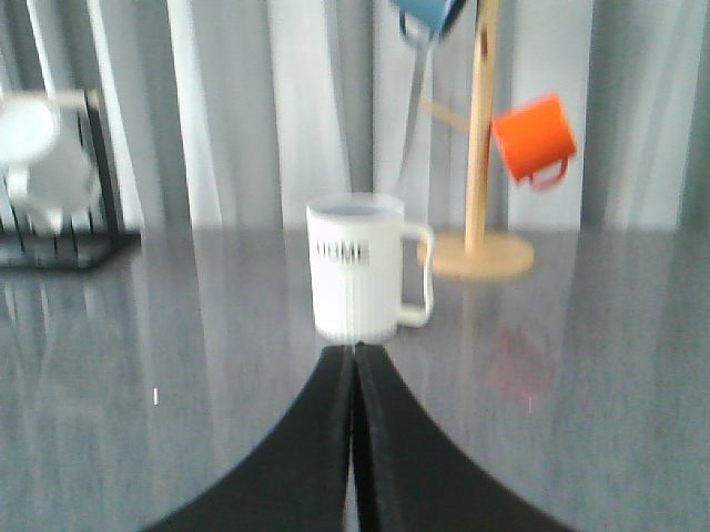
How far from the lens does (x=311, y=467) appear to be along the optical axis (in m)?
0.072

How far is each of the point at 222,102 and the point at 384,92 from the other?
22.3 cm

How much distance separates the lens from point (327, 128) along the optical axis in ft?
2.405

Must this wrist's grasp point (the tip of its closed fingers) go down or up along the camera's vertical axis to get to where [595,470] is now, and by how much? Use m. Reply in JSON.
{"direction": "down", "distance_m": 0.087}

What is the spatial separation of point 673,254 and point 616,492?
43.5cm

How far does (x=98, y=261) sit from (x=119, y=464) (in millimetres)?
367

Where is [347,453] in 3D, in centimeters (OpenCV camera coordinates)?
(-0.1, 3.4, 9.4)

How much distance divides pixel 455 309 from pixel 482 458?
0.657 feet

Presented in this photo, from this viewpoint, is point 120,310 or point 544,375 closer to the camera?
point 544,375

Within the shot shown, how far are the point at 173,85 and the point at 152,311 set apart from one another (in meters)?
0.391

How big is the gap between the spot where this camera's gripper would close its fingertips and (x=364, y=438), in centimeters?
2.5

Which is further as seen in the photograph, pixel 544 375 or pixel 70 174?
pixel 70 174

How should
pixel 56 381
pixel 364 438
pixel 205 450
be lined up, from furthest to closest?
pixel 56 381 > pixel 205 450 > pixel 364 438

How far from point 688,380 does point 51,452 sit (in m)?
0.415

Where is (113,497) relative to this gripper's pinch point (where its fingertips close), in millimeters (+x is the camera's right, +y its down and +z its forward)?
(-128, 97, 175)

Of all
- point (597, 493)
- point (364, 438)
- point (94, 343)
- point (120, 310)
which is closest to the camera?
point (364, 438)

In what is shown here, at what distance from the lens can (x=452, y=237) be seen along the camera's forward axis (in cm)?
66.6

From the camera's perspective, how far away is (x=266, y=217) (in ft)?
2.658

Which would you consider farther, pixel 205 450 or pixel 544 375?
pixel 544 375

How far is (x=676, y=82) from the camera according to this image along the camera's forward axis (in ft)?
2.186

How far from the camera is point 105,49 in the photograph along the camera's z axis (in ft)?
2.373

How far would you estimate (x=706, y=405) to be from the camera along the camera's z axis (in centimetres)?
35.6

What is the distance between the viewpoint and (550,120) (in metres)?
0.553

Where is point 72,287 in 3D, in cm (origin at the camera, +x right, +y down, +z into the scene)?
(-28.9, 3.6, 57.0)

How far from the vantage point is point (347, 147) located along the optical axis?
2.478 ft

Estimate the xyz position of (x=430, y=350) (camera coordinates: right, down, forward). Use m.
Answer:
(0.062, 0.077, 0.429)

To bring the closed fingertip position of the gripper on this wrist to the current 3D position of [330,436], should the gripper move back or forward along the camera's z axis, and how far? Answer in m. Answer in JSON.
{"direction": "back", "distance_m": 0.035}
